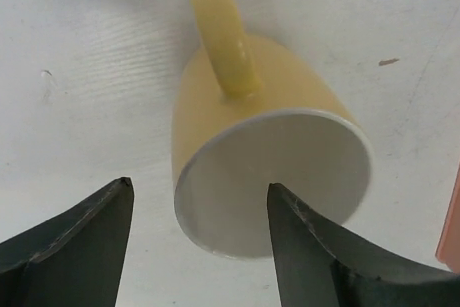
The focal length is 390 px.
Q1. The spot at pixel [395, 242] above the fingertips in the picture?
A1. No.

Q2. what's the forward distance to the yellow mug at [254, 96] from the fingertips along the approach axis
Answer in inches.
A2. 0.7 in ahead.

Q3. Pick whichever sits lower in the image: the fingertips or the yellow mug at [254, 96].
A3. In the image, the fingertips appear lower than the yellow mug at [254, 96].

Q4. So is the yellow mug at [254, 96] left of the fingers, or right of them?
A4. The answer is right.

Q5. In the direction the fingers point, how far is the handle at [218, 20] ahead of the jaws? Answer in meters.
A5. About 0.029 m.

